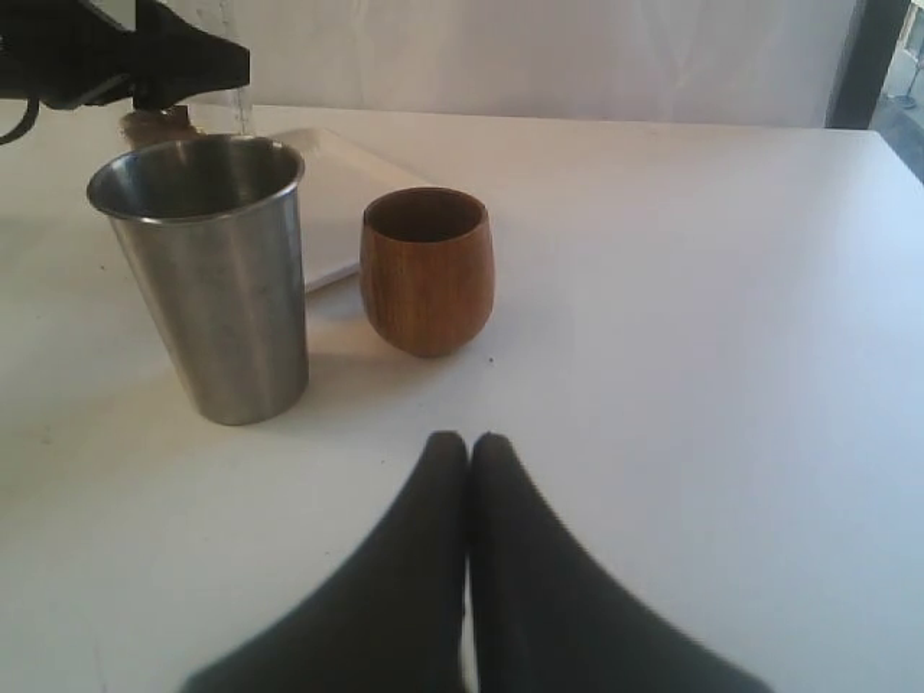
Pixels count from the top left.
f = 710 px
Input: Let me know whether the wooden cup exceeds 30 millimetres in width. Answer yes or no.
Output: Yes
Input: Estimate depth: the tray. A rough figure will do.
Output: 599 millimetres
